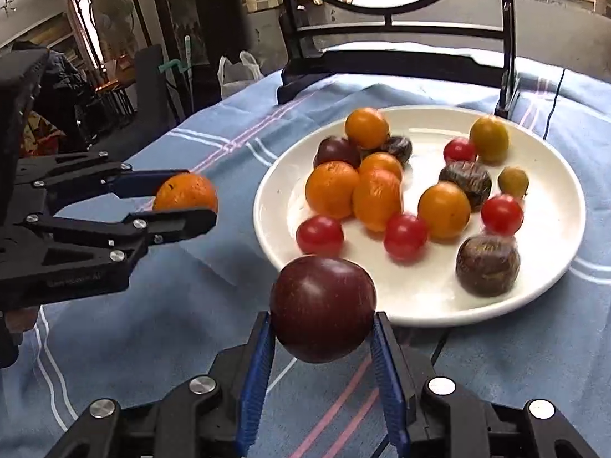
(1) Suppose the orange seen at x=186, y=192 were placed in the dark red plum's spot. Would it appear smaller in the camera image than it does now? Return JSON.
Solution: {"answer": "no"}
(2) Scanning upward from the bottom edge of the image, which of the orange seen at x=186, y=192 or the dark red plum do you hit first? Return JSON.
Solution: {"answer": "the dark red plum"}
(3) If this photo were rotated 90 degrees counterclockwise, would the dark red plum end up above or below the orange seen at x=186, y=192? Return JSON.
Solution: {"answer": "above"}
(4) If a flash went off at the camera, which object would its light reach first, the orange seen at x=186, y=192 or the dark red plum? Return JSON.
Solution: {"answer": "the dark red plum"}
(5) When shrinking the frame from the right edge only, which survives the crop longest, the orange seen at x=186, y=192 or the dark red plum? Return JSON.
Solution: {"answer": "the orange"}
